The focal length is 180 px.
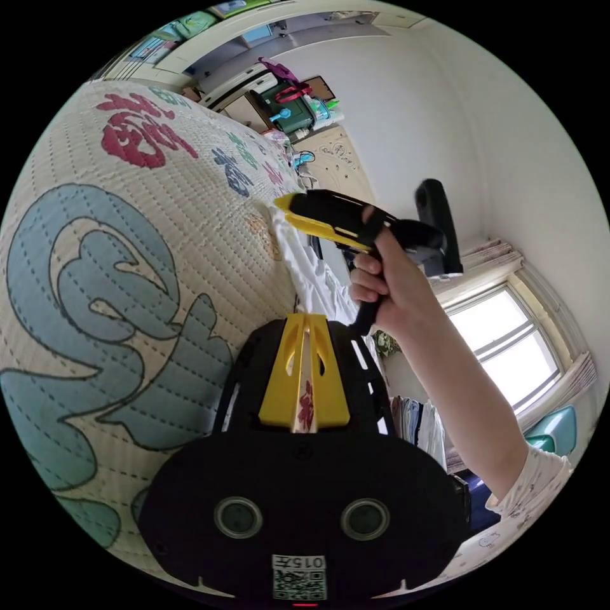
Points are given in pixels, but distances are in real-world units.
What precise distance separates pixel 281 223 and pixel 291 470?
0.338m

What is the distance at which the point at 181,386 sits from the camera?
0.079m

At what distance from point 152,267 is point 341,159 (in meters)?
2.413

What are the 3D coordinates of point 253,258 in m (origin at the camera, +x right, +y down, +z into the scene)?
(-0.058, -0.057, 0.185)

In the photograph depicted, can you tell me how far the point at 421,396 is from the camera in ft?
5.067

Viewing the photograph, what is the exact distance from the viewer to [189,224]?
117 millimetres

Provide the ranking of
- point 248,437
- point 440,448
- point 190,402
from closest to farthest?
1. point 248,437
2. point 190,402
3. point 440,448

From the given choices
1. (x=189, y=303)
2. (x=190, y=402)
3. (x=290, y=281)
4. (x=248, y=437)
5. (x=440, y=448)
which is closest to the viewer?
(x=248, y=437)

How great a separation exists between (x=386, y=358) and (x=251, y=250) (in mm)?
2213

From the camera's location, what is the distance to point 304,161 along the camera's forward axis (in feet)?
4.210

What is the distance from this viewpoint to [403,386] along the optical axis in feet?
5.664

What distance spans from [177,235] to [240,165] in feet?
0.805

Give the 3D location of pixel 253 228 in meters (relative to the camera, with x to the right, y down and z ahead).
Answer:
(-0.068, -0.105, 0.207)

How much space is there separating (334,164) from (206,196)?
2.263m

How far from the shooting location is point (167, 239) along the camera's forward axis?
96mm

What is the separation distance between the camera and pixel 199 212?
12.9cm

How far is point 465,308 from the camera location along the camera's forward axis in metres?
2.010

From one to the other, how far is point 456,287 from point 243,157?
2670 millimetres

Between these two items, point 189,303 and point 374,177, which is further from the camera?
point 374,177

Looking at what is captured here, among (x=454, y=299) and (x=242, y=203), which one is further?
(x=454, y=299)

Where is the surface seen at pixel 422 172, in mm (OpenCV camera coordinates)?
(1601, -1921, 1707)

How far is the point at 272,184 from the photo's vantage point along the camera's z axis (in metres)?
0.408
